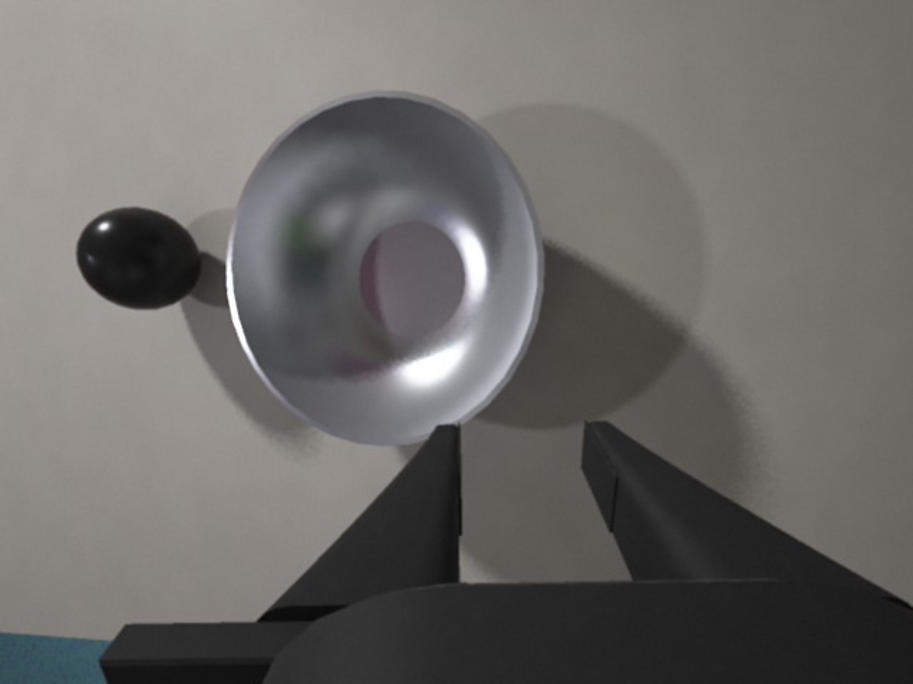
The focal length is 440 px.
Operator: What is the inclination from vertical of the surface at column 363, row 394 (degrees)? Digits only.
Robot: 36
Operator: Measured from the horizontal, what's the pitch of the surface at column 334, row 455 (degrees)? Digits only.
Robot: 0
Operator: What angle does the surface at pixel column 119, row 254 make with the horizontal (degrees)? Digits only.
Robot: 33
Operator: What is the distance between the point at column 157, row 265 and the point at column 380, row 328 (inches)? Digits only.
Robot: 5.5
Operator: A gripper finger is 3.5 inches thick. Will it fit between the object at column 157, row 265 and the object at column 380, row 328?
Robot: No.
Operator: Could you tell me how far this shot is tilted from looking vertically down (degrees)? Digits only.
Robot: 18
